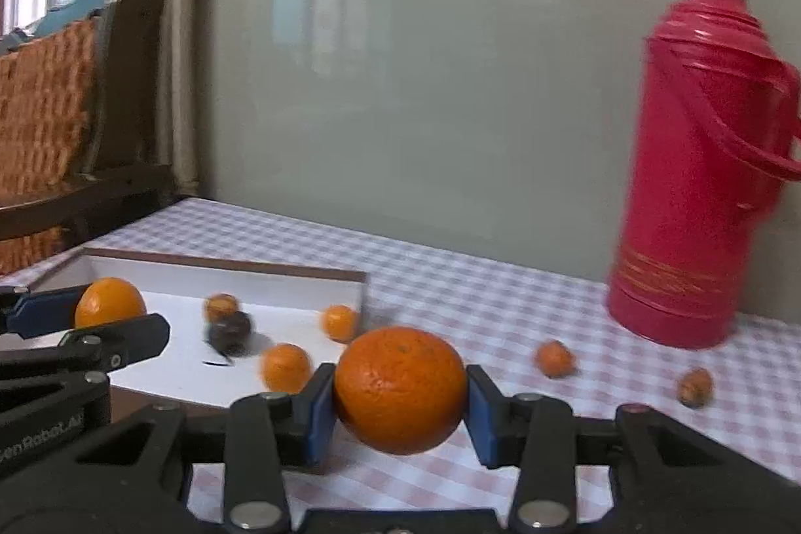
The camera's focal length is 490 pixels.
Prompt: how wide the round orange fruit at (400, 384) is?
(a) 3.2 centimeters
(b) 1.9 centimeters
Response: (a) 3.2 centimeters

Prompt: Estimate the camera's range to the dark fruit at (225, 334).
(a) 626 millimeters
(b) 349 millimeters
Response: (b) 349 millimeters

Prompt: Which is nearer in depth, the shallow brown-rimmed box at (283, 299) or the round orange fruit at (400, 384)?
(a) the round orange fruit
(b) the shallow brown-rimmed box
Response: (a) the round orange fruit

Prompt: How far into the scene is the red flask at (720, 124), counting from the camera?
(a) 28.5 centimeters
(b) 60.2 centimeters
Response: (a) 28.5 centimeters

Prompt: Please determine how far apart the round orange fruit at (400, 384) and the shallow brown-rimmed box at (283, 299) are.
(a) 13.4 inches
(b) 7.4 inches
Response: (a) 13.4 inches

